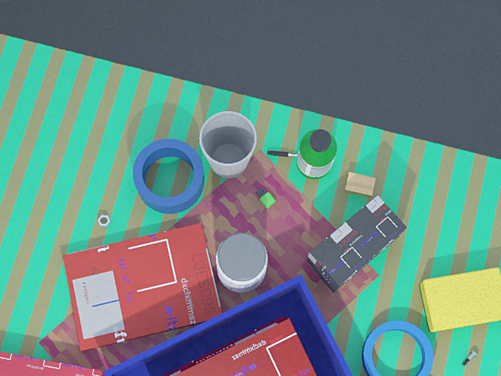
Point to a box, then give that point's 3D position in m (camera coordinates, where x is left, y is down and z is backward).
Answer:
(355,244), at (-0.148, 0.079, -1.255)

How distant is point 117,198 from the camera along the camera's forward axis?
134.3 centimetres

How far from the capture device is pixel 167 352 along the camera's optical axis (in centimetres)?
127.6

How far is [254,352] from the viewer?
1.200 metres

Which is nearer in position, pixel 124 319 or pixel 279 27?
pixel 124 319

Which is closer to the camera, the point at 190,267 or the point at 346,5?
the point at 190,267

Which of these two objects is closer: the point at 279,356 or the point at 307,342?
the point at 279,356

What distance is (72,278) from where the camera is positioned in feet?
4.254

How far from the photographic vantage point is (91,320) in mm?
1282

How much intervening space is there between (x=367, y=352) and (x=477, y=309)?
0.557ft

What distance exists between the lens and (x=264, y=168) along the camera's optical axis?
135.7cm

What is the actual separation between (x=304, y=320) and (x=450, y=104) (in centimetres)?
113.6

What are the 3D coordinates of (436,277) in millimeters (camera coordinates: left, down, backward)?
(-268, 129, -1285)

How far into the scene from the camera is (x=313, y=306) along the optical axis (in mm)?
1230

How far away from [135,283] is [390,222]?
37.8 centimetres

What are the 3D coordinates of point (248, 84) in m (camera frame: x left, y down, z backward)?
(0.005, -0.262, -2.274)

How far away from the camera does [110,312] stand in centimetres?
128.5

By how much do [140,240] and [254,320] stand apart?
0.203 metres
